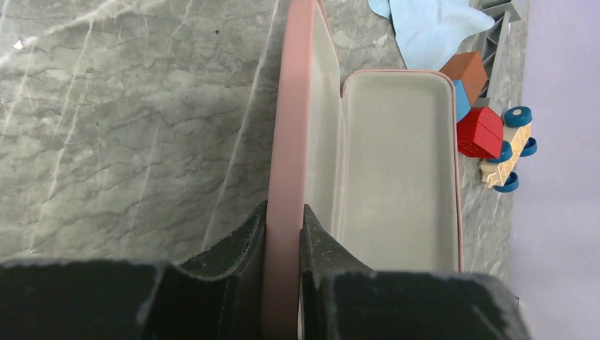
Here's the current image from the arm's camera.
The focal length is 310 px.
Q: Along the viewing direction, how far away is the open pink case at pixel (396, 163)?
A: 19.0cm
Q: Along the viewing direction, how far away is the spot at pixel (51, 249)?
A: 12.9cm
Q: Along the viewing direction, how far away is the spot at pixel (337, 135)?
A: 19.9cm
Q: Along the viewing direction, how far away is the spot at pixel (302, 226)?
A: 11.1cm
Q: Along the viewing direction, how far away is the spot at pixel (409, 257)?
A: 17.3cm
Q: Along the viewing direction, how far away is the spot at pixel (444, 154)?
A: 18.5cm
